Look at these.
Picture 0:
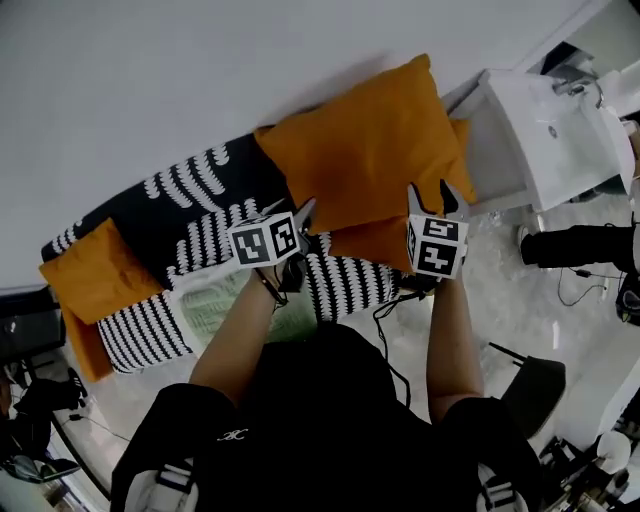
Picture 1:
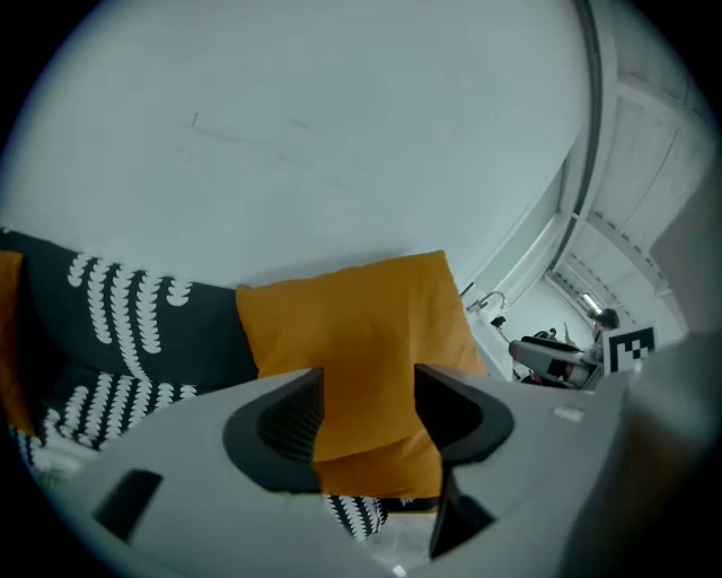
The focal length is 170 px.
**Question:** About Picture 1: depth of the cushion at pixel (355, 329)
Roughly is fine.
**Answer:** about 254 mm

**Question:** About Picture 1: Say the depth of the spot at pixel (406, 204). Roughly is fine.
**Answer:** about 374 mm

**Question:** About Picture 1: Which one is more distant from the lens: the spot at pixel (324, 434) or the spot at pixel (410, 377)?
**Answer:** the spot at pixel (410, 377)

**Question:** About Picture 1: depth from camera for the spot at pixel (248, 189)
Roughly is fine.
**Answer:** about 224 mm

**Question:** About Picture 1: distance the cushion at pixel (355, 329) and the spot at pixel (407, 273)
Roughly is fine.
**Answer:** about 148 mm

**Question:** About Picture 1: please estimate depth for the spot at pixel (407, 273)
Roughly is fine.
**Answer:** about 322 mm

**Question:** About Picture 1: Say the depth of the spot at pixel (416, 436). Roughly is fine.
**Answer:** about 230 mm

